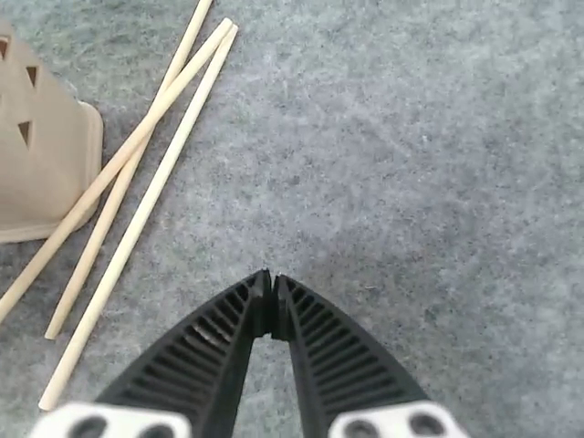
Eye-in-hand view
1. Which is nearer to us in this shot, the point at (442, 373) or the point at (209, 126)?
point at (442, 373)
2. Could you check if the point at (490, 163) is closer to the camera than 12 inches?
yes
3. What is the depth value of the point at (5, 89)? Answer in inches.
5.8
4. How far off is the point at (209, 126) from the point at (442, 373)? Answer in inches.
6.0
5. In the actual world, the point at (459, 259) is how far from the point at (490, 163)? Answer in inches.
1.8
